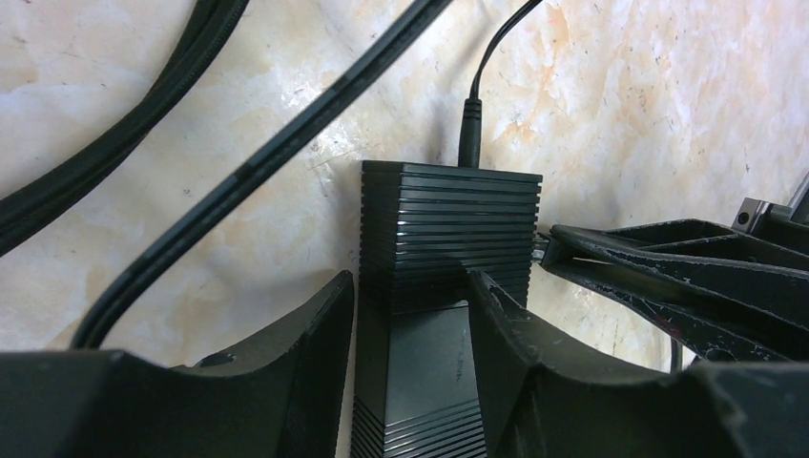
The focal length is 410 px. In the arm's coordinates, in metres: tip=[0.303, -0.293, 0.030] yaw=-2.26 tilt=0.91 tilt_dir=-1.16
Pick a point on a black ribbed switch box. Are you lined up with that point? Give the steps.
Black ribbed switch box: at (447, 215)
Spot straight below the gripper: (411, 282)
Error right in the image ~ 0.008 m
Error up in the image ~ 0.025 m
Image right, in the arm's axes = (cos(yaw), sin(yaw)) = (cos(-2.26), sin(-2.26)) = (-0.636, -0.772)
Image up, in the arm's axes = (-sin(yaw), cos(yaw)) = (0.772, -0.636)
Move = error right * image right + error up * image up = 0.008 * (-0.636, -0.772) + 0.025 * (0.772, -0.636) = (0.014, -0.022) m
New position = tip + move = (0.303, -0.293) + (0.014, -0.022) = (0.317, -0.315) m
Length of the move = sqrt(0.014**2 + (-0.022)**2) = 0.026 m
Lined up (within 0.02 m)? 0.026 >= 0.02, so no
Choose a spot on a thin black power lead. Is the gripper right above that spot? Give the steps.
Thin black power lead: at (209, 212)
Spot straight below the gripper: (411, 282)
Error right in the image ~ -0.064 m
Error up in the image ~ 0.026 m
Image right, in the arm's axes = (cos(yaw), sin(yaw)) = (cos(-2.26), sin(-2.26)) = (-0.636, -0.772)
Image up, in the arm's axes = (-sin(yaw), cos(yaw)) = (0.772, -0.636)
Move = error right * image right + error up * image up = -0.064 * (-0.636, -0.772) + 0.026 * (0.772, -0.636) = (0.061, 0.033) m
New position = tip + move = (0.303, -0.293) + (0.061, 0.033) = (0.364, -0.260) m
Length of the move = sqrt(0.061**2 + 0.033**2) = 0.069 m
Lined up (within 0.02 m)? 0.069 >= 0.02, so no
